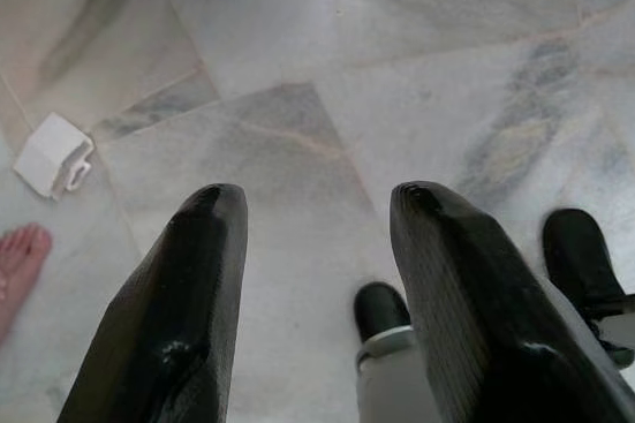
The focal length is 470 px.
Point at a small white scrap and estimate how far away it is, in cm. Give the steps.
Position in the image: (52, 155)
Endpoints: (33, 189), (78, 129)
Size in the image = √((78 - 33)² + (189 - 129)²) = 75 px
Physical size ≈ 11.0 cm
Depth = focal length · physical size / size in the image = 470 · 11.0 / 75 = 68.9 cm
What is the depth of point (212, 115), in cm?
67.1
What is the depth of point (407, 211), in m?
0.090
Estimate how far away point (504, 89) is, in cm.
62.3
